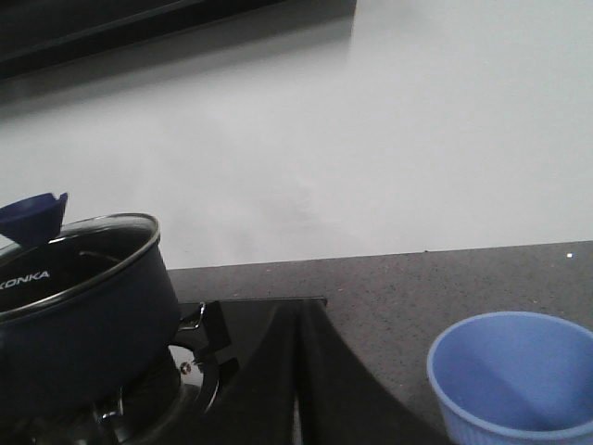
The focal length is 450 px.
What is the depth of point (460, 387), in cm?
24.4
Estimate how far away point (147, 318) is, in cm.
33.8
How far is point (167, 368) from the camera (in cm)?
38.4
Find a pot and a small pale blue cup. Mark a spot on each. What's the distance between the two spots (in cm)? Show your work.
Pot: at (89, 308), depth ≈ 30.0 cm
Small pale blue cup: at (511, 373), depth ≈ 25.0 cm
Gap in the image plane ≈ 25.5 cm
Depth gap = 30.0 - 25.0 = 5.0 cm
Total distance = √(gap in the image plane² + depth gap²) = √(25.5² + 5.0²) = 26.0 cm
